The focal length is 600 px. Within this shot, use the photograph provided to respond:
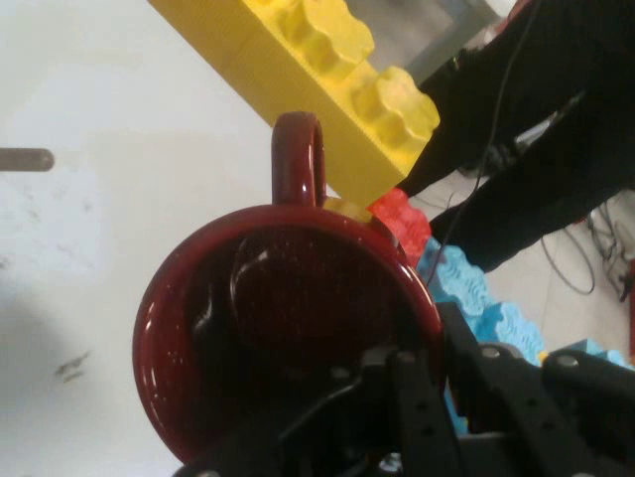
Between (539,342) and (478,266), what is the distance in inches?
8.56

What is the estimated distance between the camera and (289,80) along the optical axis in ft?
2.808

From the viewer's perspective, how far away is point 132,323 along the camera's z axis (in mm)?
417

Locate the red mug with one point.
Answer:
(289,328)

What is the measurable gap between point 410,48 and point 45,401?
6.439 ft

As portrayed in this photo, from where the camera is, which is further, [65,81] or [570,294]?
[570,294]

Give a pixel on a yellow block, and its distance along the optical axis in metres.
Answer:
[328, 79], 0.862 metres

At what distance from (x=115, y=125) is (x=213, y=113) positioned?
103mm

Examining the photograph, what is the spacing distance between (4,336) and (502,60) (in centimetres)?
79.1

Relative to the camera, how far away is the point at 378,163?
0.877m

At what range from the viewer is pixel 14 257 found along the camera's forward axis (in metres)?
0.387

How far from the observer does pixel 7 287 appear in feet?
1.233

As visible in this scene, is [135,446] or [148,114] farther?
[148,114]

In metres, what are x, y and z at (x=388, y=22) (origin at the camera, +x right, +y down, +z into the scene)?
(0.242, -0.747, 2.093)

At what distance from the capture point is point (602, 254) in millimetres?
2352

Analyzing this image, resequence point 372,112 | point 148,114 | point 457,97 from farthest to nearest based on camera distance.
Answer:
point 457,97 → point 372,112 → point 148,114

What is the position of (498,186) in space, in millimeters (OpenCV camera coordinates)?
(298, -85, 996)

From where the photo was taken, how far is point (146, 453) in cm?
38.4

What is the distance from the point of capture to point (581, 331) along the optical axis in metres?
1.975
